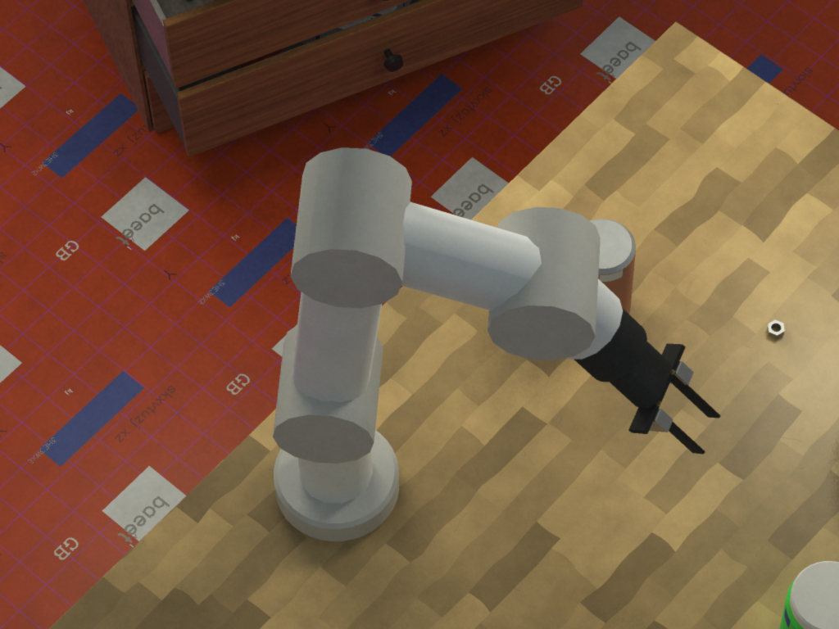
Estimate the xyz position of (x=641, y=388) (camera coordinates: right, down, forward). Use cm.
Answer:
(20.2, 6.8, 257.3)

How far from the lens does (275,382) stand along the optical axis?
152.89 inches

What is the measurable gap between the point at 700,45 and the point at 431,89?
42.87 inches

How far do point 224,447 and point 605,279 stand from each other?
1.141m

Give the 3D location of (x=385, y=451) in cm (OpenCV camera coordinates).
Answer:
(-3.4, 13.6, 279.2)

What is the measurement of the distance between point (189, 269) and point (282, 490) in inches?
49.12

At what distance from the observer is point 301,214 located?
2.383 m

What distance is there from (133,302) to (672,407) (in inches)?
50.70

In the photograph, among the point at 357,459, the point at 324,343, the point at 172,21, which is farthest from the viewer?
the point at 172,21

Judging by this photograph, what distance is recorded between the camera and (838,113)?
13.449ft

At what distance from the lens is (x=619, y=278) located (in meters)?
2.812

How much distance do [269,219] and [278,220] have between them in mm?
12

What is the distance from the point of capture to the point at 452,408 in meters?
2.857

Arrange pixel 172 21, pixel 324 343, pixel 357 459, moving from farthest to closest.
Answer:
pixel 172 21 → pixel 357 459 → pixel 324 343

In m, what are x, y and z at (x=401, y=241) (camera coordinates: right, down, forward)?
(-0.015, -0.062, 2.378)

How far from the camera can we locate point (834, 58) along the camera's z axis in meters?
4.150

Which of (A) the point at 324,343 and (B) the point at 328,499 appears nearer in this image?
(A) the point at 324,343

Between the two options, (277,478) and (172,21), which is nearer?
(277,478)

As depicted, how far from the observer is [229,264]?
3.984 metres

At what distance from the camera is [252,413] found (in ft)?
12.662

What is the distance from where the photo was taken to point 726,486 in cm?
280.4

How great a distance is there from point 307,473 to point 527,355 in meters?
0.322
